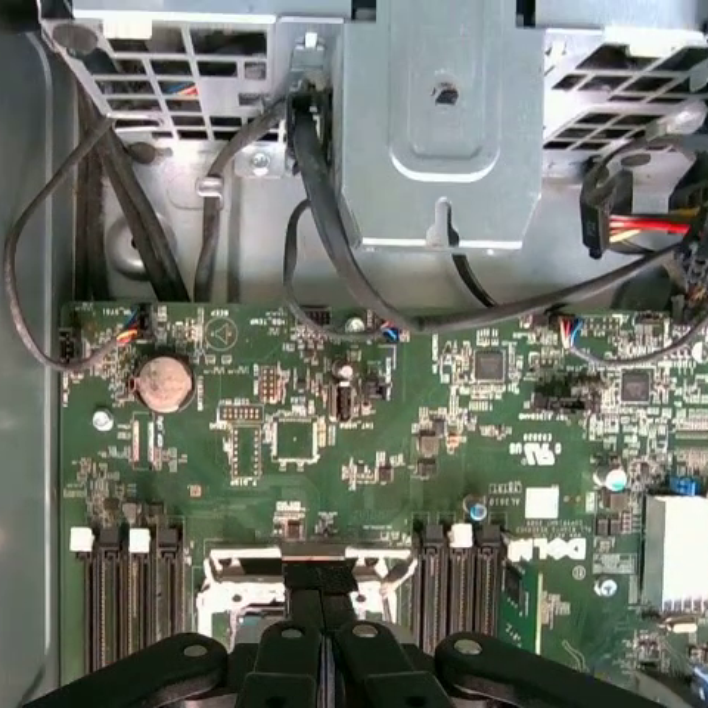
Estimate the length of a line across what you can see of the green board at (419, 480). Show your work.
True size ≈ 22.6 cm
Edge pixels: (61, 437), (643, 508)
Apparent size = sqrt((643 - 61)^2 + (508 - 437)^2) = 586 px
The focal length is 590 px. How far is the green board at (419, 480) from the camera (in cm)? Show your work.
Distance from the camera = focal length * true size / apparent size = 590 * 22.6 / 586 = 22.8 cm
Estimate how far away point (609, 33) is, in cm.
14.2
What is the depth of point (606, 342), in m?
0.22
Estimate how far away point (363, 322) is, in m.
0.22
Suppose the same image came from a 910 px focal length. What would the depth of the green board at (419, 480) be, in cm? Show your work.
Distance from the camera = focal length * true size / apparent size = 910 * 22.6 / 586 = 35.1 cm
